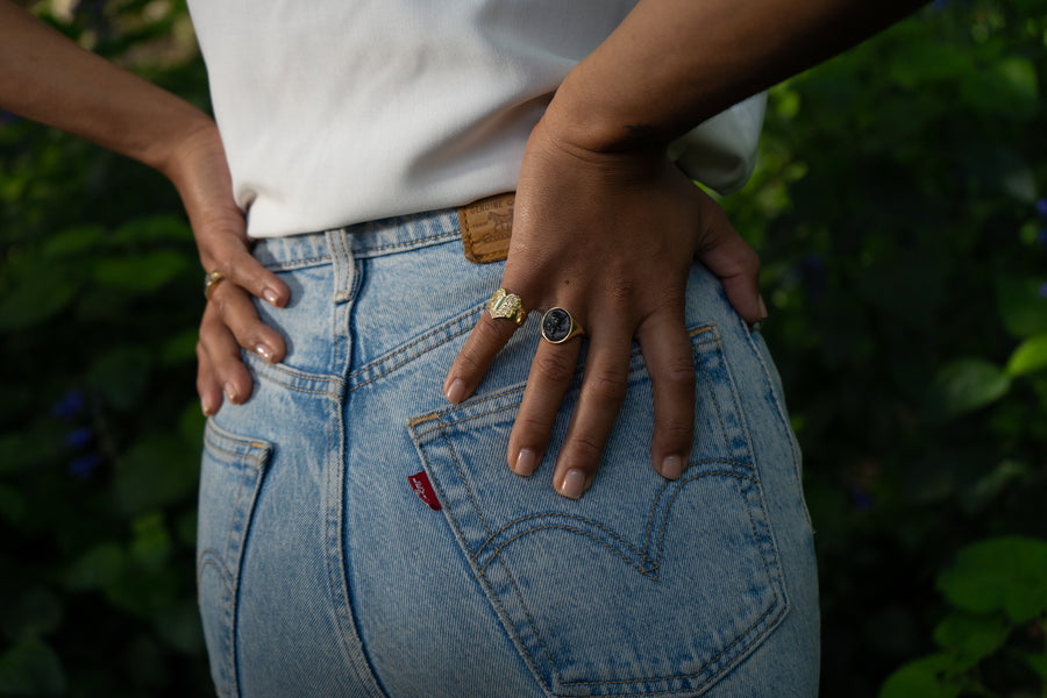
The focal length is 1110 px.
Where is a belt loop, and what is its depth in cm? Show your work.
Pixel: (341, 264)
Edge pixels: (339, 228), (346, 301)
Size in pixels = √((346 - 339)² + (301 - 228)²) = 73 px
Real size ≈ 4.0 cm
Depth = focal length × real size / size in pixels = 1110 × 4.0 / 73 = 60.8 cm
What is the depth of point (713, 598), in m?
0.56
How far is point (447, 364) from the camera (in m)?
0.58
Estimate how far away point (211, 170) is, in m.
0.74
